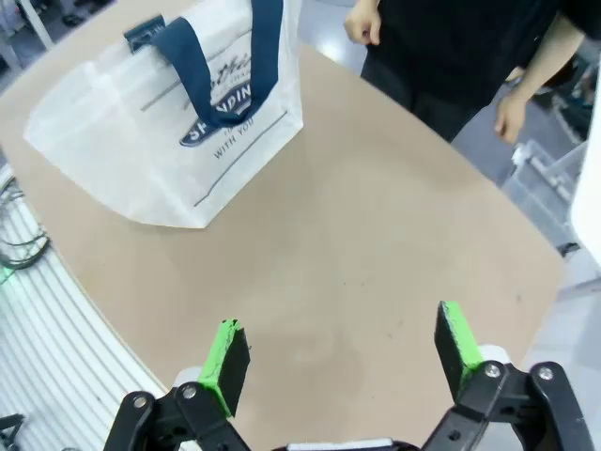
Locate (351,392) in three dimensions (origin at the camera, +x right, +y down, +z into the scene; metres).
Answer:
(0.067, 0.213, 0.418)

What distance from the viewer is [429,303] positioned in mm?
466

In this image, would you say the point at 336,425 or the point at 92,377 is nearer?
the point at 336,425

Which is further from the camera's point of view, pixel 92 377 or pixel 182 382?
pixel 92 377

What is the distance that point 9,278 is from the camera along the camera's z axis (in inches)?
21.36

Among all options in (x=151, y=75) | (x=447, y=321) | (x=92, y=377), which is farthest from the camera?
(x=92, y=377)

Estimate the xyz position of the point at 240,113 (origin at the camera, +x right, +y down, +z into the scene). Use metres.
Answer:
(-0.073, -0.145, 0.393)

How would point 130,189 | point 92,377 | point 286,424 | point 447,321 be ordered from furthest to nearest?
point 92,377 > point 286,424 > point 130,189 > point 447,321

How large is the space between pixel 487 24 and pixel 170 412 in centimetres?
66.7

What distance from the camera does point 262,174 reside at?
0.507 metres

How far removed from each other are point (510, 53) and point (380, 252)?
461 millimetres

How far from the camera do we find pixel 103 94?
221 mm

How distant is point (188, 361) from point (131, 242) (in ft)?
0.617

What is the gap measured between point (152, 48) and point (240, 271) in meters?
0.307

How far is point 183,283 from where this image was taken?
44.4 cm

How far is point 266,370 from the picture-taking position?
0.418 metres

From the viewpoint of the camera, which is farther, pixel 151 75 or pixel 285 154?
pixel 285 154

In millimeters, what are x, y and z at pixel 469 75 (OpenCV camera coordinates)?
(346, -323, 591)

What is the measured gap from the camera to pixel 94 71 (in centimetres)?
21.9

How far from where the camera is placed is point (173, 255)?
45.5 cm

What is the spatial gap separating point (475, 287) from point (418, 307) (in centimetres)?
10.8

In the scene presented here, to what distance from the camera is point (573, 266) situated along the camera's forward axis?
4.453 feet

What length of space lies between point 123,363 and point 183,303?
236 mm
